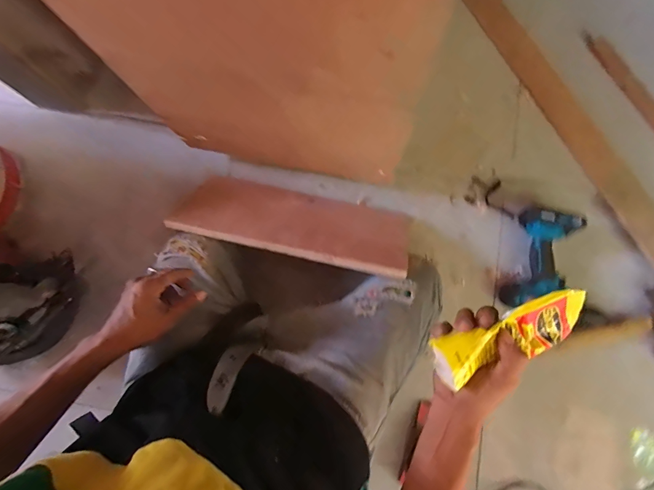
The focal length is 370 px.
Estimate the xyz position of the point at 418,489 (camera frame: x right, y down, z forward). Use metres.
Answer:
(0.094, 0.250, 0.372)

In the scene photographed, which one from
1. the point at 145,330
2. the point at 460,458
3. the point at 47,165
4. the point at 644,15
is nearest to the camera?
the point at 460,458

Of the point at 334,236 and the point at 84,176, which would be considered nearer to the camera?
the point at 334,236

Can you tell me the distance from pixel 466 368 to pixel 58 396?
1.452 feet

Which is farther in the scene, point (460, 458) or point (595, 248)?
point (595, 248)

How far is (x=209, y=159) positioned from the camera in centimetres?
107.3

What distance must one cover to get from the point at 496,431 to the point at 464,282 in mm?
289

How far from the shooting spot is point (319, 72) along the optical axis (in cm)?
47.1

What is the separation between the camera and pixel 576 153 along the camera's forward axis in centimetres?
75.9

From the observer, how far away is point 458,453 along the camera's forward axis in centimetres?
36.6

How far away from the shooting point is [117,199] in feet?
3.459

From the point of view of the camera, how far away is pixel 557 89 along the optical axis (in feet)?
2.510

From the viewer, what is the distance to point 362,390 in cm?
49.1

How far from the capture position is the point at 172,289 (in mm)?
580

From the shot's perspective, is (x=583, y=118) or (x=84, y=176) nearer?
(x=583, y=118)

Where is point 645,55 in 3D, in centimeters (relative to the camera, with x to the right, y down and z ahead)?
(72.5, -43.0, 80.1)

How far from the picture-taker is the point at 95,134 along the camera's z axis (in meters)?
0.969

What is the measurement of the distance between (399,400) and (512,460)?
23.6cm

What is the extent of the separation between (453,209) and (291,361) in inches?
19.00

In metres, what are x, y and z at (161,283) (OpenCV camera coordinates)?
(-0.217, 0.051, 0.502)

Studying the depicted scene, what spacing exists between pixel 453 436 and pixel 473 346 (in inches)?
4.09

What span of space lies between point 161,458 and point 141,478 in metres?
0.019

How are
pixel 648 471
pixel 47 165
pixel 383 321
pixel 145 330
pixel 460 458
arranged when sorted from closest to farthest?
pixel 460 458 → pixel 145 330 → pixel 383 321 → pixel 648 471 → pixel 47 165
